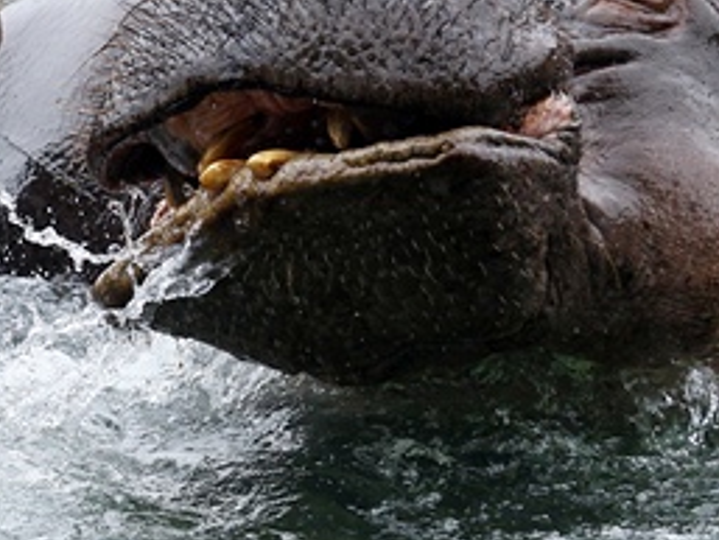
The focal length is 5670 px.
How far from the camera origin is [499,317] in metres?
8.38

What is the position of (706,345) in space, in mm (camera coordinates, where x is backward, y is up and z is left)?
(-9418, -125, -575)

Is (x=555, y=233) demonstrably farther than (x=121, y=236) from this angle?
No

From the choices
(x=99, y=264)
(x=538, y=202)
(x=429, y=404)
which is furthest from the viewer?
(x=99, y=264)

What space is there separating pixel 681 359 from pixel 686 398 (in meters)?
0.14

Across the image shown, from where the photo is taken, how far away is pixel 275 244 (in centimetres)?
796

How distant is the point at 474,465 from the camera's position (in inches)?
376

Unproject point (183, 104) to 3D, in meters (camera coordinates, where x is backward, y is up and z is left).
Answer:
(-8.16, 0.24, 0.25)

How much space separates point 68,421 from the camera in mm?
10384

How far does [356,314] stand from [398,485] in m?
1.21

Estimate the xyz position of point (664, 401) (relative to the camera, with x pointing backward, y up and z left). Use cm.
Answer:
(-953, -22, -51)

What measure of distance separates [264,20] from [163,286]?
48 cm

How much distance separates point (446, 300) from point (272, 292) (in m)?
0.26

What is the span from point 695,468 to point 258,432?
88 cm

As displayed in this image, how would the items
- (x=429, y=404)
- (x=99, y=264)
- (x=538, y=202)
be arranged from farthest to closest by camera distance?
(x=99, y=264)
(x=429, y=404)
(x=538, y=202)

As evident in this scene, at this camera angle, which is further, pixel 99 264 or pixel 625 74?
pixel 99 264

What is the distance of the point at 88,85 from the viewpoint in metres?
11.9

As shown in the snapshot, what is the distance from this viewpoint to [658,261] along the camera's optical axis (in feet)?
29.5

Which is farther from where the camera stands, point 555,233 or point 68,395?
point 68,395

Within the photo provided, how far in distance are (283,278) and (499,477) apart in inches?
56.6

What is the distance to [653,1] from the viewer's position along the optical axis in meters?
9.32

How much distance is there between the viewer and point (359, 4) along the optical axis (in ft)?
26.0

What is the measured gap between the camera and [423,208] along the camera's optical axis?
7875 mm
